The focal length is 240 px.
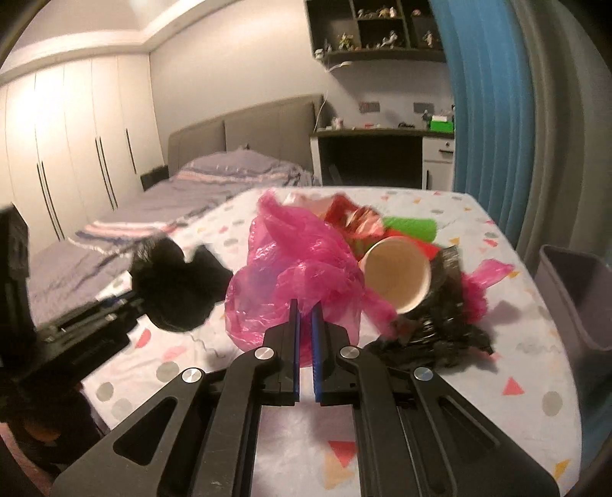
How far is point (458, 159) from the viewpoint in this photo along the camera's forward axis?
991 mm

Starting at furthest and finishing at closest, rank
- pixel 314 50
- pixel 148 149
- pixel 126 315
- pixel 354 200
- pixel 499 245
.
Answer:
pixel 148 149 > pixel 314 50 > pixel 354 200 > pixel 499 245 > pixel 126 315

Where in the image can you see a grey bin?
(574,298)

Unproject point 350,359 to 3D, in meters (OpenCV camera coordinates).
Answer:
(0.015, 0.038, 0.074)

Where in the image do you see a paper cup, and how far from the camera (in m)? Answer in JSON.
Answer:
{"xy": [396, 273], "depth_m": 0.205}

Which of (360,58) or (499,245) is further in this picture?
(360,58)

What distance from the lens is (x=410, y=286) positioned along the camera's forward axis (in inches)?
7.84

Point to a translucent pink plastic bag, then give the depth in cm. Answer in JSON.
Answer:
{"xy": [295, 264], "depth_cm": 13.6}

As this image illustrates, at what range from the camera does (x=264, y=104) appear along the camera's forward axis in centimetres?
173.6

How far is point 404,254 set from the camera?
0.657ft

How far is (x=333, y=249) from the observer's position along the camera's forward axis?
0.450 ft

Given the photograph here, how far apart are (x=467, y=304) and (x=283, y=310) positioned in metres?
0.181

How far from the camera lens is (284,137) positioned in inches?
65.16

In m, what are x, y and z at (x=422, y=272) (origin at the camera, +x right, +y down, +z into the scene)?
(0.105, 0.019, 0.193)

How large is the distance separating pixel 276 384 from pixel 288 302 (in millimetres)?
57

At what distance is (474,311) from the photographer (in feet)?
0.612

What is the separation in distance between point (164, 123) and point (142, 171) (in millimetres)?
637

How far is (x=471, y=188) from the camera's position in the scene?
83.4 centimetres

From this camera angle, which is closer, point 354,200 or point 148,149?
point 354,200

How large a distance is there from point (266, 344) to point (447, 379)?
168 mm
